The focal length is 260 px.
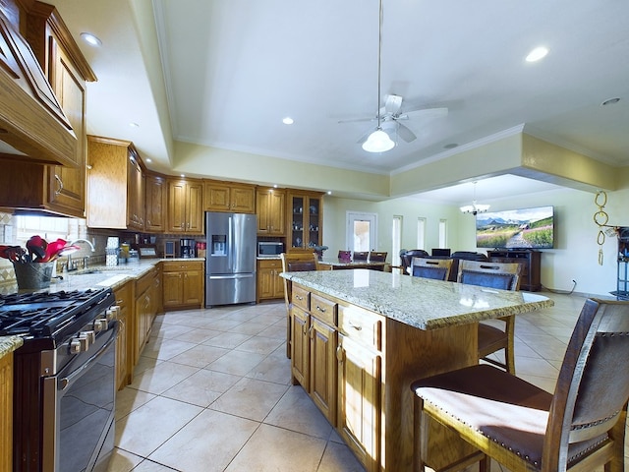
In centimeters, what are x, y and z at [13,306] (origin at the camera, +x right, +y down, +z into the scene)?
(-134, 31, 117)

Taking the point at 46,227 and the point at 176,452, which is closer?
the point at 176,452

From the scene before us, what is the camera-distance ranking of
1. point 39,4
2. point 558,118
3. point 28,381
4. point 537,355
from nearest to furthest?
point 28,381
point 39,4
point 537,355
point 558,118

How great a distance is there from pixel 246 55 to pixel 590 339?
279 centimetres

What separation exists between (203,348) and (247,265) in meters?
1.97

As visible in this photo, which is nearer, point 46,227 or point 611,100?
point 46,227

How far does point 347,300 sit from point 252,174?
12.2 feet

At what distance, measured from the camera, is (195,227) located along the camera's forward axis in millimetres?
4496

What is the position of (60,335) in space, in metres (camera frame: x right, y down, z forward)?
(-0.88, 0.35, 0.92)

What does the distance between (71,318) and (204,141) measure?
3701 millimetres

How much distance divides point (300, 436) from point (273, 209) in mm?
3927

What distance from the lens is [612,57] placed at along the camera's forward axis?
2254 mm

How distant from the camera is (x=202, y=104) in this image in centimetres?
310

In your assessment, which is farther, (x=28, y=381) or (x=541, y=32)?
(x=541, y=32)

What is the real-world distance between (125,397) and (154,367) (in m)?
0.47

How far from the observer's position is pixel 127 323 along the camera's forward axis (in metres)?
2.07

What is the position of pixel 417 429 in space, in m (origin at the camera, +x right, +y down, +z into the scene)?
(0.42, 0.79, 1.08)

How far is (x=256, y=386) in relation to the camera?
6.88ft

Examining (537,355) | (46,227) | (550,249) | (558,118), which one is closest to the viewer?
(46,227)

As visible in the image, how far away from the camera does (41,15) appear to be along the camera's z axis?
4.26 feet

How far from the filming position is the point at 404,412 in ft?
3.62

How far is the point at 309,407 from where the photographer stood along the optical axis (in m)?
1.84

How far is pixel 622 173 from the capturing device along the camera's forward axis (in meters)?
5.18
